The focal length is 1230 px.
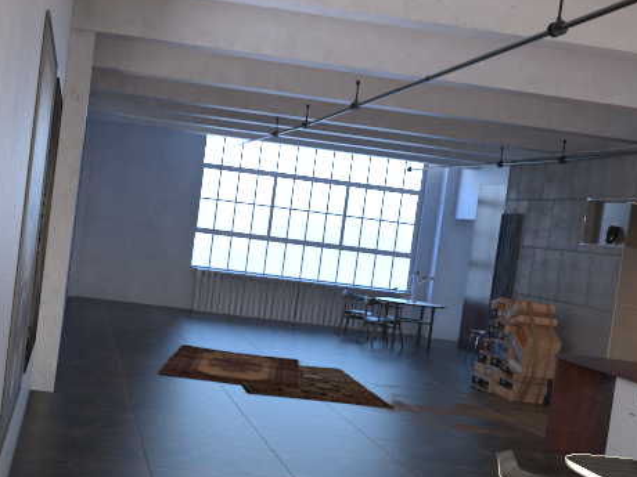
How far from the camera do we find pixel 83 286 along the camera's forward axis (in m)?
24.4

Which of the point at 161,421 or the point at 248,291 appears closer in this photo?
the point at 161,421

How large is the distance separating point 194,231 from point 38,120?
18924 millimetres

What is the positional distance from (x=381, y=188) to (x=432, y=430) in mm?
13569

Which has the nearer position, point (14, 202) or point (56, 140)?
point (14, 202)

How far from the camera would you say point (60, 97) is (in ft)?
32.7

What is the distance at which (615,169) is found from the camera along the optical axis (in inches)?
620

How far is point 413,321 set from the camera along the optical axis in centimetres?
2291

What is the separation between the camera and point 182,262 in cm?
2482

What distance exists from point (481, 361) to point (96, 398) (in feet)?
24.5

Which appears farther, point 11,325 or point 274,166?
point 274,166

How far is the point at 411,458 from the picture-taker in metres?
10.7

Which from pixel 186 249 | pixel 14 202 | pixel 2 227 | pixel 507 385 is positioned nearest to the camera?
pixel 2 227

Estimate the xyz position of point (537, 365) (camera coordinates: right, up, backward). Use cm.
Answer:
(280, -164, -1592)

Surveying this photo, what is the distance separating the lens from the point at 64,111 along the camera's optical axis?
11580mm

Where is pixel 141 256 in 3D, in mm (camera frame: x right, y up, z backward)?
(-3578, -362, -24661)

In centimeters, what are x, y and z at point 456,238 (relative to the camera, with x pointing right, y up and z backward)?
(281, -1, -2552)

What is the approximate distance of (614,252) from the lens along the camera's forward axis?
15.4 m

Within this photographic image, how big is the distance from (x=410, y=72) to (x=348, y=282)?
45.1ft

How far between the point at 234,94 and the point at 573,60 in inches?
248

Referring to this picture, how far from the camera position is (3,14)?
3.16m

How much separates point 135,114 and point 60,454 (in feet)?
42.3

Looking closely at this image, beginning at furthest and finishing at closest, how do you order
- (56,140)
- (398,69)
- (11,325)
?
(398,69)
(56,140)
(11,325)
